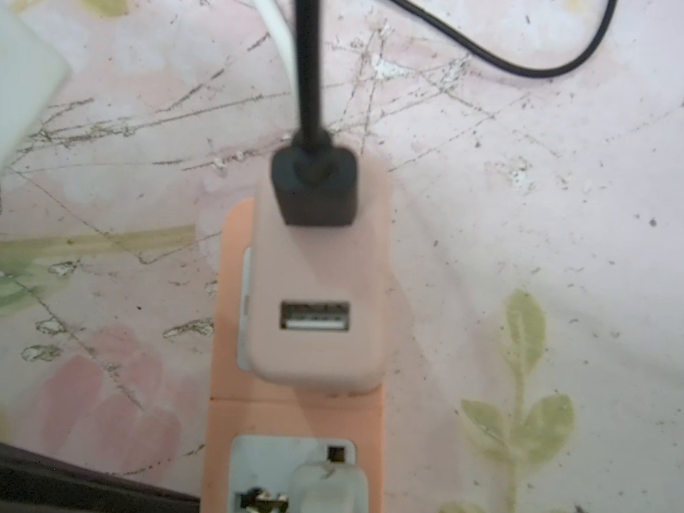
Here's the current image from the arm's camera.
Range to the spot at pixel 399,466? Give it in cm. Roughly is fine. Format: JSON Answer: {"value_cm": 14}
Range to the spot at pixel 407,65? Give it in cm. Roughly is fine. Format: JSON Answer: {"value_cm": 18}
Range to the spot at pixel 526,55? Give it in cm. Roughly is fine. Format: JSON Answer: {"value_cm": 18}
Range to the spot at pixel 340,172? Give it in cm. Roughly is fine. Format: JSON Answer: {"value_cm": 7}
